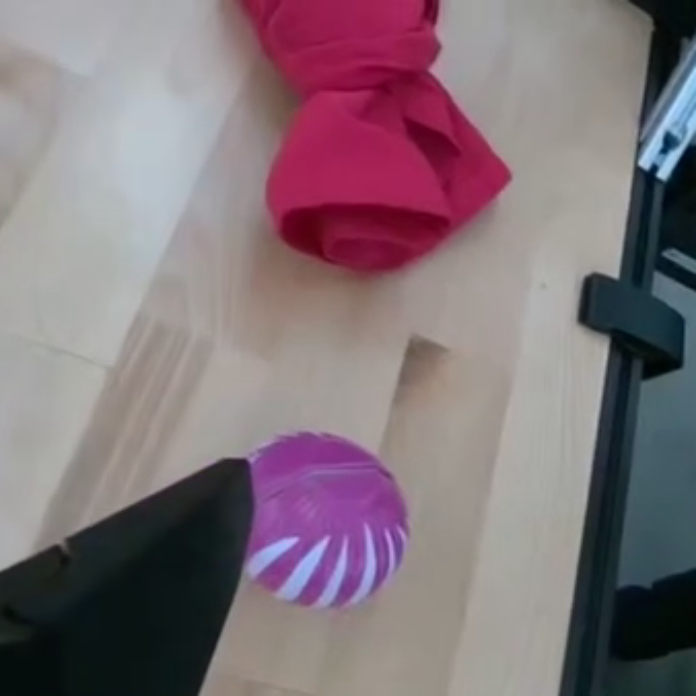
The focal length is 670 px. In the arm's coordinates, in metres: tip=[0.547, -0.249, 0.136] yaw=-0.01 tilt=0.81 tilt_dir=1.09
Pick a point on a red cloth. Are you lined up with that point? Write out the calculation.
Red cloth: pixel (388, 171)
Going straight down, the gripper lands at: (331, 543)
Error right in the image ≈ 0.011 m
Error up in the image ≈ 0.118 m
Image right, in the arm's axes = (cos(yaw), sin(yaw)) = (cos(-0.01), sin(-0.01)) = (1.000, -0.010)
Image up, in the arm's axes = (-sin(yaw), cos(yaw)) = (0.010, 1.000)
Move = error right × image right + error up × image up = 0.011 × (1.000, -0.010) + 0.118 × (0.010, 1.000) = (0.012, 0.118) m
New position = tip + move = (0.547, -0.249) + (0.012, 0.118) = (0.559, -0.131) m
Length of the move = √(0.012² + 0.118²) = 0.119 m
Lined up (within 0.02 m)? 0.119 ≥ 0.02, so no
